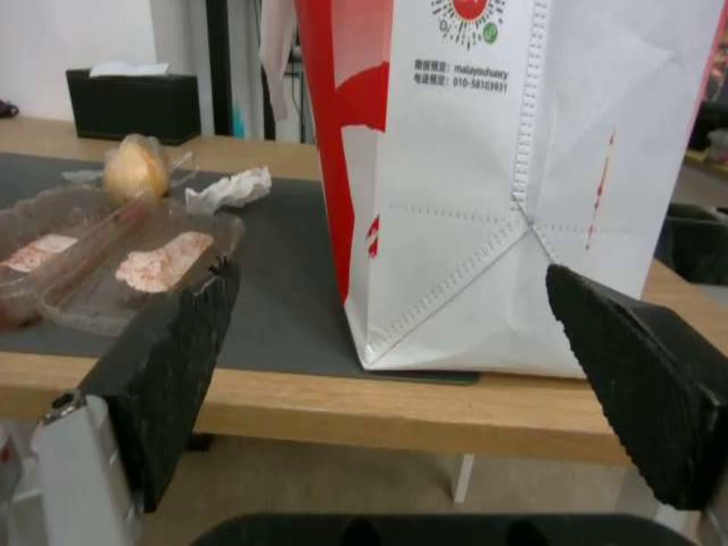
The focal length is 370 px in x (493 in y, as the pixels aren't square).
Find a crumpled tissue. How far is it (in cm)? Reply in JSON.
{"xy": [228, 189], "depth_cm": 49.3}
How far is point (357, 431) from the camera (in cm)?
24.9
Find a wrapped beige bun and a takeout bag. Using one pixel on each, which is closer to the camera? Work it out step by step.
Wrapped beige bun: pixel (135, 171), depth ~ 47.8 cm
Takeout bag: pixel (515, 189), depth ~ 23.9 cm
Comparison: 23.9 < 47.8
Closer to the camera: takeout bag
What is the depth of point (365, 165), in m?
0.25
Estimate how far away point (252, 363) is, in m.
0.28
